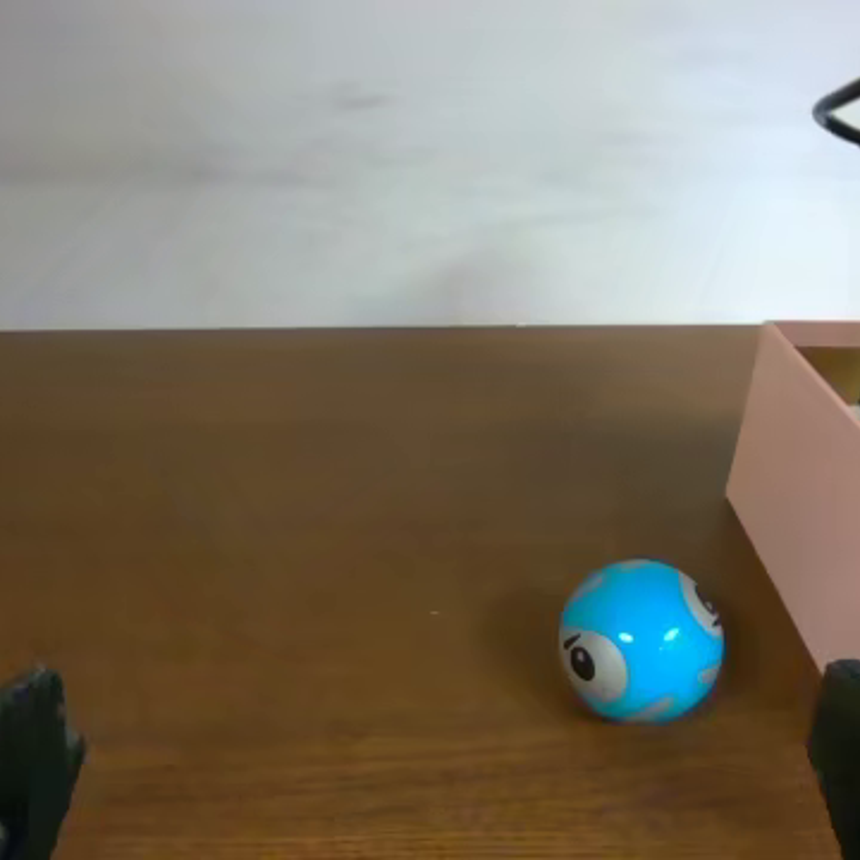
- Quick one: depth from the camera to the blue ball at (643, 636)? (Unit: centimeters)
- about 26.5cm
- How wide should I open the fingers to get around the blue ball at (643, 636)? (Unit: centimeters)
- about 5.6cm
